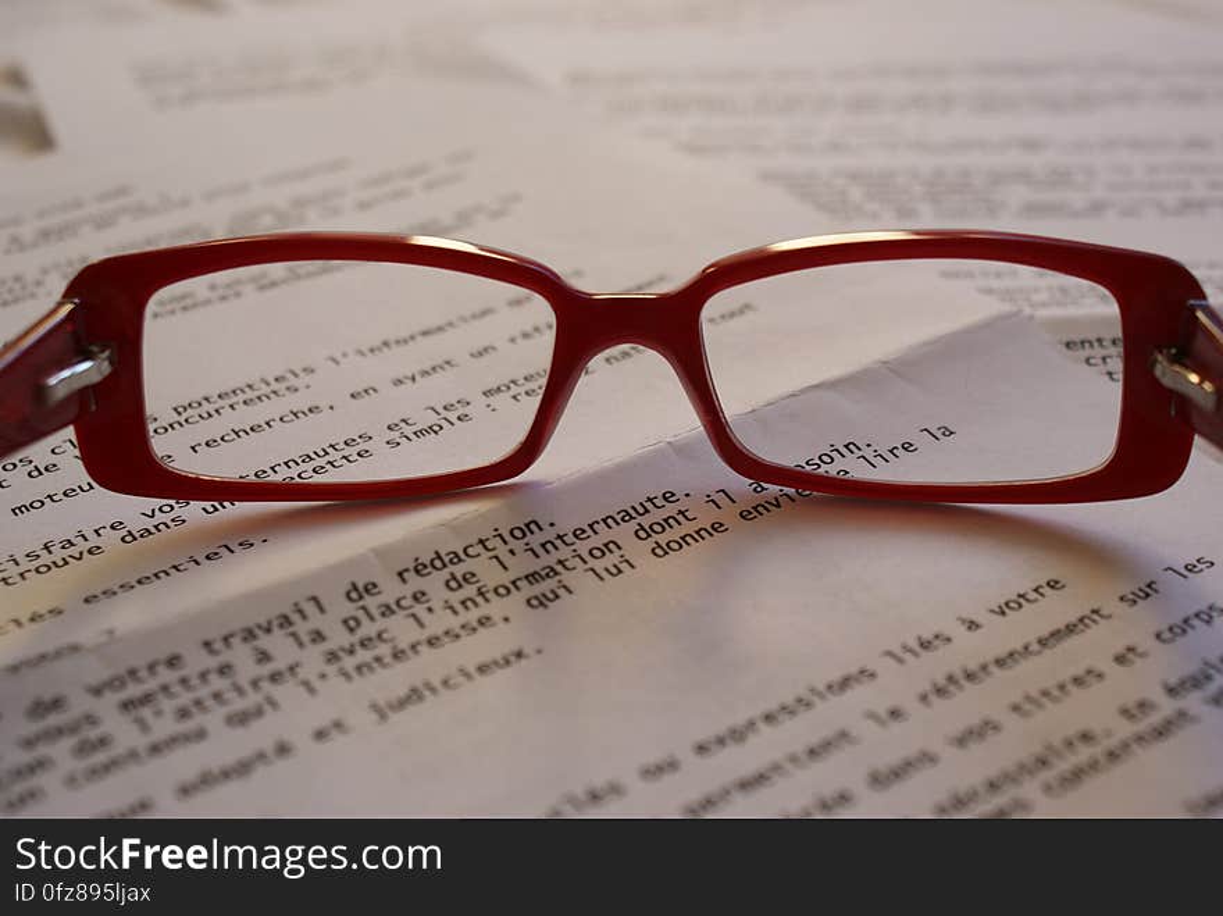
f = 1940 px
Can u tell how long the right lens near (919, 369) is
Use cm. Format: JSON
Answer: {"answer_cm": 5.2}
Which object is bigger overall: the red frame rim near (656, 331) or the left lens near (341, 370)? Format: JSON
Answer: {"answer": "red frame rim"}
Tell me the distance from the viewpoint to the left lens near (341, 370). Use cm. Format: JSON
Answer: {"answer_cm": 24.8}
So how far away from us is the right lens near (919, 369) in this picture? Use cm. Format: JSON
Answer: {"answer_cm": 24.3}
